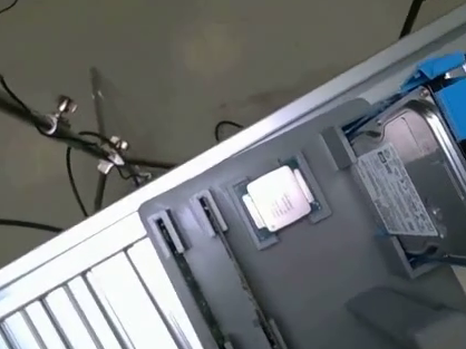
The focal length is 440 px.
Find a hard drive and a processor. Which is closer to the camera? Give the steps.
Hard drive: pixel (430, 197), depth ≈ 24.5 cm
Processor: pixel (280, 202), depth ≈ 34.0 cm
Depths: 24.5 < 34.0
Closer to the camera: hard drive
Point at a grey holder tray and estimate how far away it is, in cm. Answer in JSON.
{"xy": [341, 271], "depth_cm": 35.2}
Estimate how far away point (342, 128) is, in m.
0.325
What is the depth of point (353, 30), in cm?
121.2
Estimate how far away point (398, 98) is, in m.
0.234
